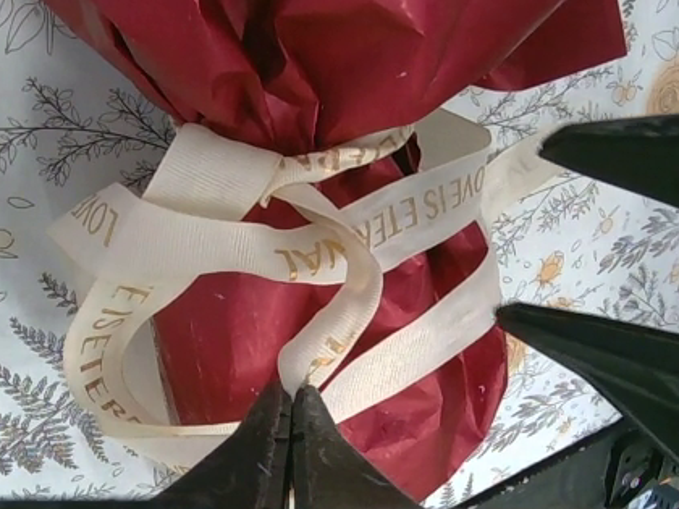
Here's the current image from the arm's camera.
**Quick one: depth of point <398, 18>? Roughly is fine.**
The depth is 0.13 metres.

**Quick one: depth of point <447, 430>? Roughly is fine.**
The depth is 0.24 metres.

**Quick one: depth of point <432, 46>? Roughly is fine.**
The depth is 0.14 metres.

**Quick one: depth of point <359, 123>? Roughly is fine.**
The depth is 0.16 metres.

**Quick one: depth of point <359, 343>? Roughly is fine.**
The depth is 0.20 metres.

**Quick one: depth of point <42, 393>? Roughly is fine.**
The depth is 0.23 metres.

